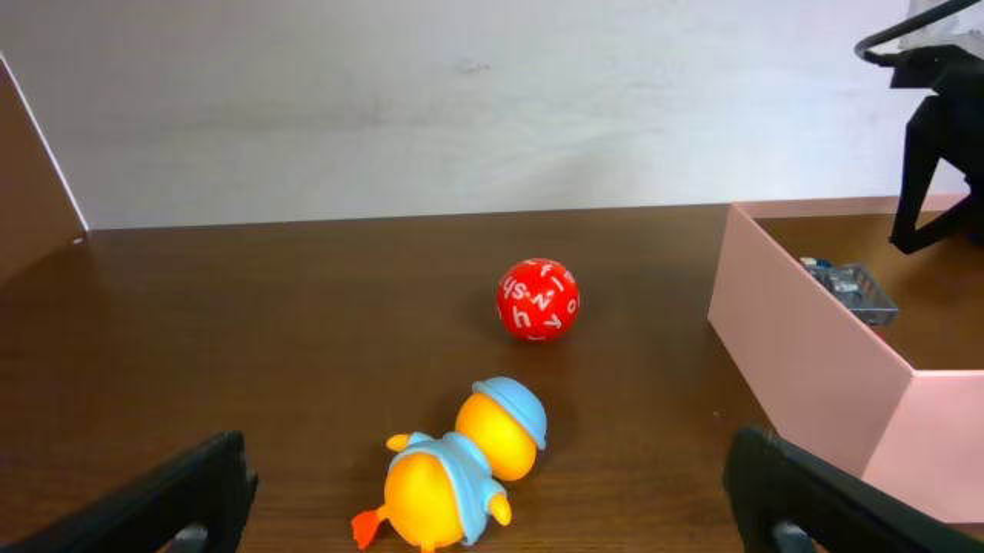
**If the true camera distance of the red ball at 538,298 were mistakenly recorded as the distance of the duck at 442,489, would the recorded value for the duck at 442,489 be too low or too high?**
Too high.

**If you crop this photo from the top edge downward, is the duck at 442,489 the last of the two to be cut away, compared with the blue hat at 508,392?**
Yes.

